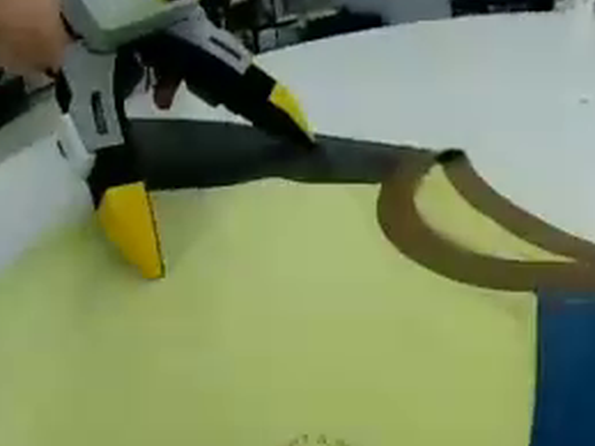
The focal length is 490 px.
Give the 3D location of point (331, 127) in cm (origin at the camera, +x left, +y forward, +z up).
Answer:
(-2.3, 35.7, 7.0)

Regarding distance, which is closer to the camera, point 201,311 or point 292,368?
point 292,368

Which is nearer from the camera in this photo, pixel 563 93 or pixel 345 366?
pixel 345 366

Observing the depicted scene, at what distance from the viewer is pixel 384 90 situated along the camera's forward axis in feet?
1.373

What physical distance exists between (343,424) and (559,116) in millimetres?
287

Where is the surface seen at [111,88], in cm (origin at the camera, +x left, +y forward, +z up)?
(10.5, 24.3, 7.2)

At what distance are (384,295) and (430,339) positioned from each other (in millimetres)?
30

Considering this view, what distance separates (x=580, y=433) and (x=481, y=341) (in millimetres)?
47

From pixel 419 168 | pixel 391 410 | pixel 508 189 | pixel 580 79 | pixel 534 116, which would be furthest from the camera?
pixel 580 79

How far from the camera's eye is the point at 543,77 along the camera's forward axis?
40.4 centimetres

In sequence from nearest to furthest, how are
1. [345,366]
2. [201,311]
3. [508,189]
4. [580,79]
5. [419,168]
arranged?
1. [345,366]
2. [201,311]
3. [508,189]
4. [419,168]
5. [580,79]

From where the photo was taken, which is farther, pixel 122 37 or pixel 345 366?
pixel 122 37

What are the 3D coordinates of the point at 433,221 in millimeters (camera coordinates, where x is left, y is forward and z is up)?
(-61, 214, 1)

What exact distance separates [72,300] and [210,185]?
0.112 meters

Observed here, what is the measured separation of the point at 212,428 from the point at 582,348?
0.125 meters

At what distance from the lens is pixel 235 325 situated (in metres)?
0.188

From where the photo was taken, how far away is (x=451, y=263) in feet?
0.612

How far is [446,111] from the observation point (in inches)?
13.62

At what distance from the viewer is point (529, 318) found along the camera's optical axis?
15.0 cm

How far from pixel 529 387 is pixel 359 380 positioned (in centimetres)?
5.4

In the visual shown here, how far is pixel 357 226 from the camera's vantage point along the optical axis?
22.6cm

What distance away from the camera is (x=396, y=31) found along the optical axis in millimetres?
703

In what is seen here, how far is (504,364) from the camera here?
0.137 m
